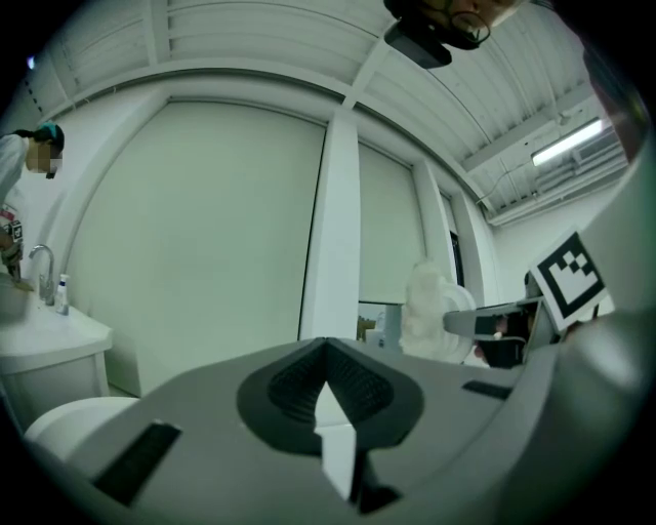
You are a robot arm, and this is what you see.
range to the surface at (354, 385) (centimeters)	7.4
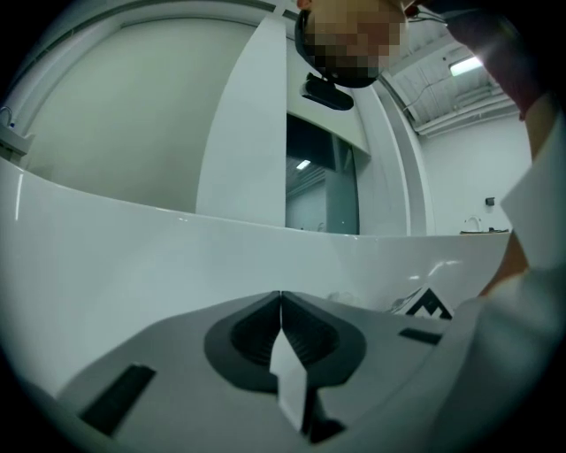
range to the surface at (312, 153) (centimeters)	102.1
